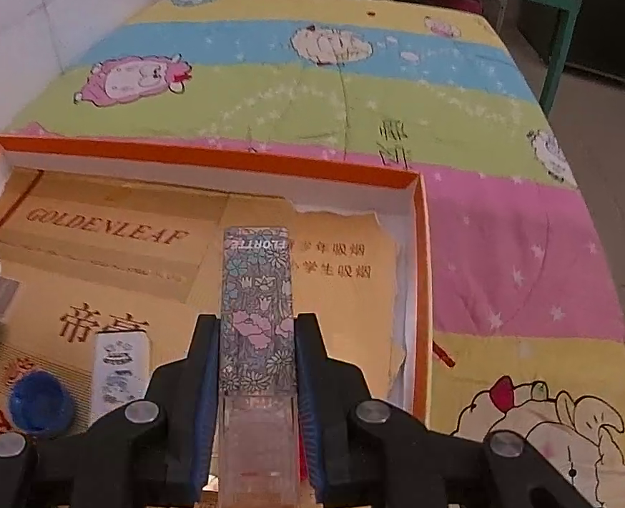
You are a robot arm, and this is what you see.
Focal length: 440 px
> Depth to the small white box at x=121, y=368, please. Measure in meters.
0.175 meters or so.
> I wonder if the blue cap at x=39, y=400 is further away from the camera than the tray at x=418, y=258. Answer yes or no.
no
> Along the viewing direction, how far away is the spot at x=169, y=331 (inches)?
The camera is 7.9 inches from the spot at x=169, y=331.
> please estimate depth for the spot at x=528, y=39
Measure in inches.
71.2 inches or so.
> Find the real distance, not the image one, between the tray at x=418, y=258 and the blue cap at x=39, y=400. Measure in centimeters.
That's roughly 19.1 centimeters.
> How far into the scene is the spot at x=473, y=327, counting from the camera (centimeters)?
About 21.7 centimeters.
